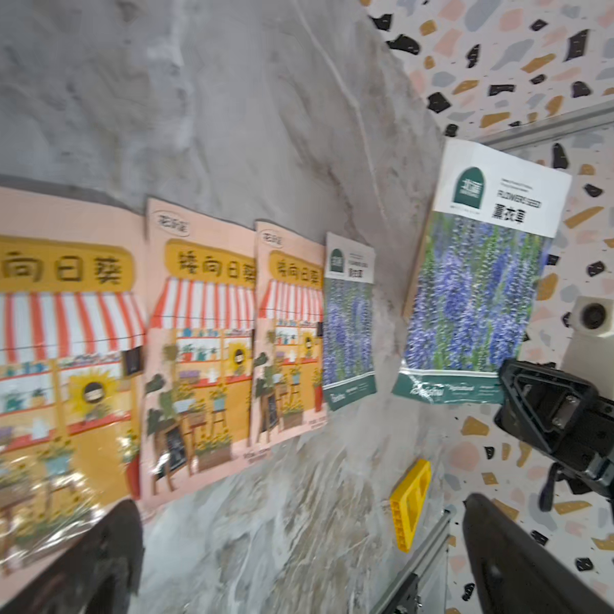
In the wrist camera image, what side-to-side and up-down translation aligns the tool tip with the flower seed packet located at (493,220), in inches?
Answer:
5.6 inches to the right, 1.3 inches up
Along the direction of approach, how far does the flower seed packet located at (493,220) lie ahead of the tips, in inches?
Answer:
8.0 inches
